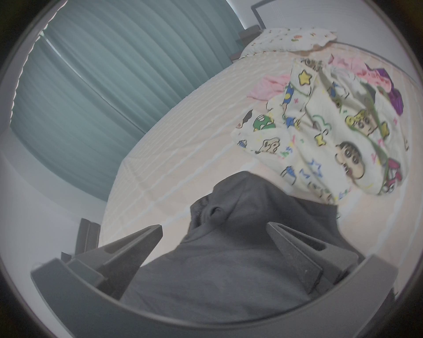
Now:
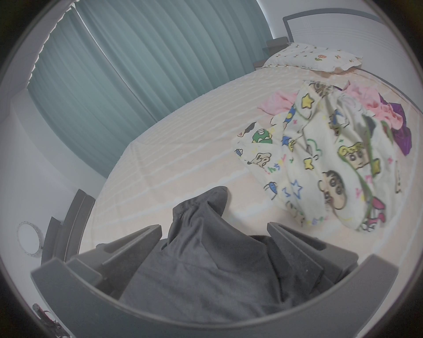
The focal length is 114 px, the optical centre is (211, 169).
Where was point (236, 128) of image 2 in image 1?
[232, 121]
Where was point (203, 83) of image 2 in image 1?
[183, 85]
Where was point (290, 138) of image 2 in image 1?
[294, 119]
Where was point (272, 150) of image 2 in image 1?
[279, 134]
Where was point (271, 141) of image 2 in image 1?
[275, 125]
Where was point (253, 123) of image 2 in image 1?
[250, 112]
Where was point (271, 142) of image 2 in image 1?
[275, 126]
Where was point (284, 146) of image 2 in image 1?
[290, 127]
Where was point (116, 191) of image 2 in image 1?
[119, 213]
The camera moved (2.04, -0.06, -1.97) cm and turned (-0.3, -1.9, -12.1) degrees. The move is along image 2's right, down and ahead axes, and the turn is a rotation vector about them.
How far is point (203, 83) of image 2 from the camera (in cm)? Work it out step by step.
Same point in image 1: (183, 85)
Lens distortion: too large to triangulate
Depth ≈ 106.3 cm
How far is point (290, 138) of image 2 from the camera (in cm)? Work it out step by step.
Same point in image 1: (294, 119)
Lens distortion: too large to triangulate
Depth ≈ 16.2 cm
